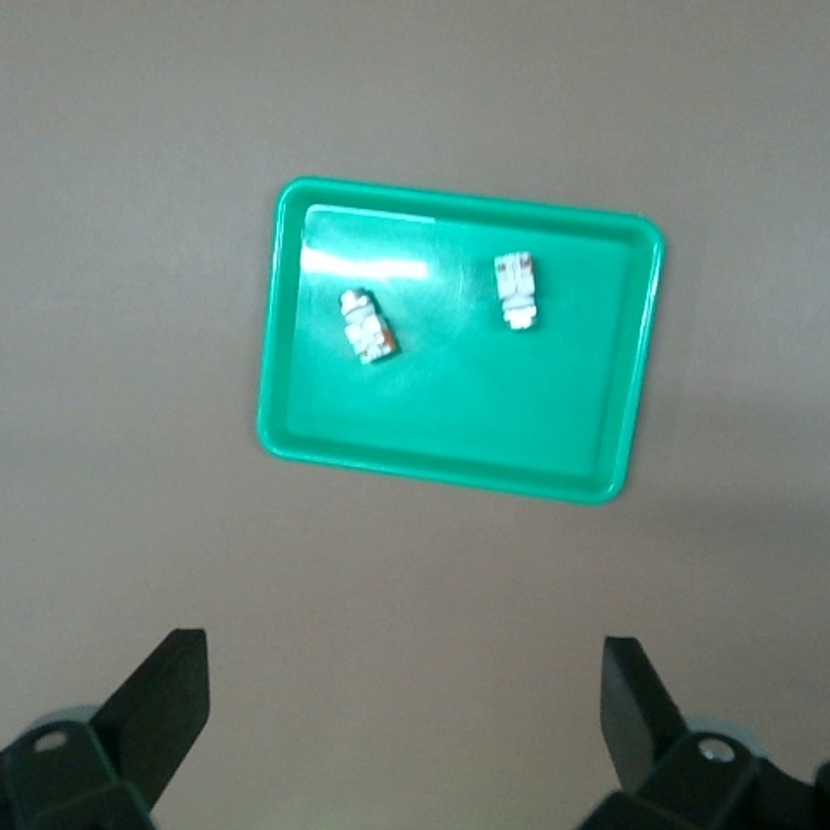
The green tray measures 33 centimeters across.
